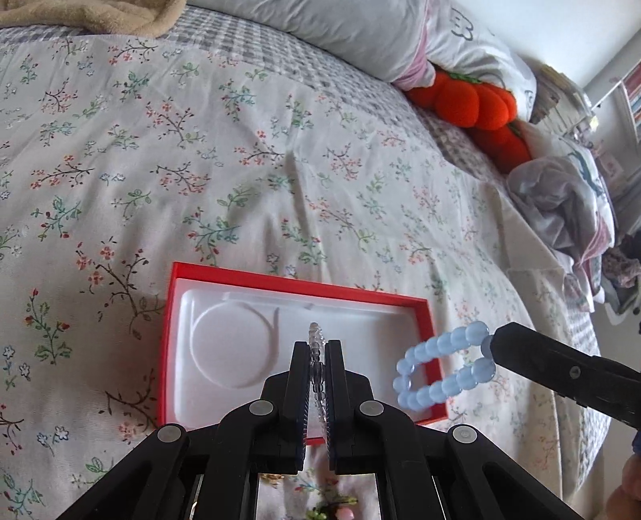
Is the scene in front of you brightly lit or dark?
Brightly lit

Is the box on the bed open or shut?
The box is open, with its inside showing.

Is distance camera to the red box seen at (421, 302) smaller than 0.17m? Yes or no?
No.

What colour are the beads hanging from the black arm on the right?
Pale, milky blue

